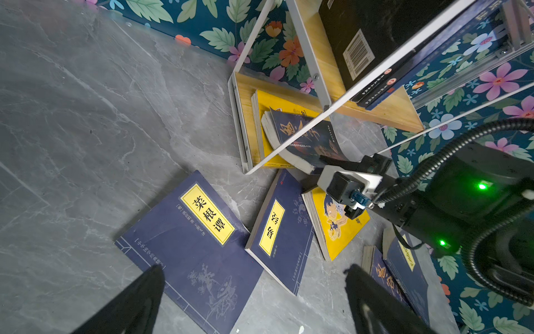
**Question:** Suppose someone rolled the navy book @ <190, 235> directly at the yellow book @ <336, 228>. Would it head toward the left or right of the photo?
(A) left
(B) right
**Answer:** B

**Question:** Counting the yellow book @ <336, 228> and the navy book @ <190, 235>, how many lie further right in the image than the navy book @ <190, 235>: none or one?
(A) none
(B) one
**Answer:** B

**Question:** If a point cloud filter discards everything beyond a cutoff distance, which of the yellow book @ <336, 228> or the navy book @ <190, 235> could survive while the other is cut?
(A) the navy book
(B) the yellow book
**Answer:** A

